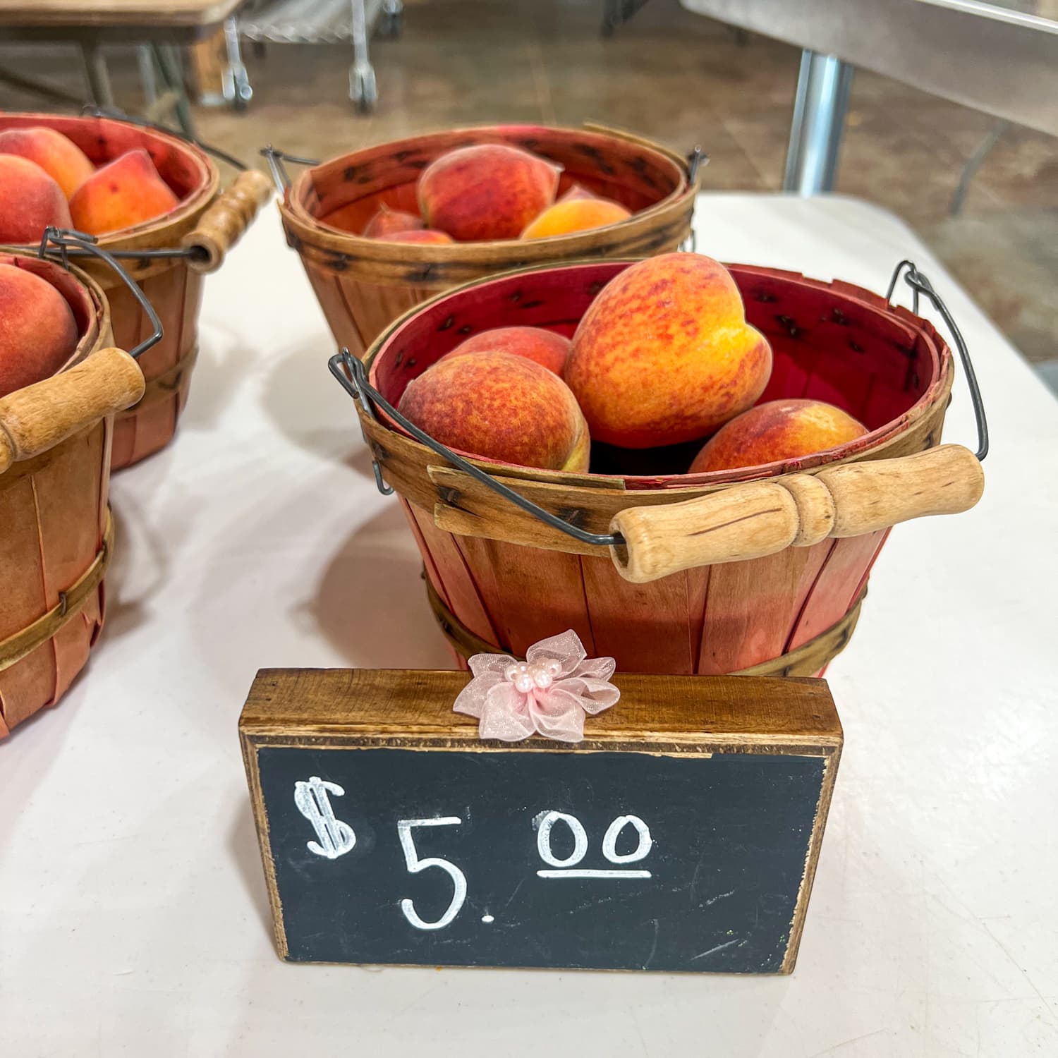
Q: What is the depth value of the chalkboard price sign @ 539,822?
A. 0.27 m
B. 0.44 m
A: B.
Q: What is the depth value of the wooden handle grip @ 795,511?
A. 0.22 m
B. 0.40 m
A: B.
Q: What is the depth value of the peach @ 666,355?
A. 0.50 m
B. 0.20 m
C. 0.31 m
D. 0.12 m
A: A.
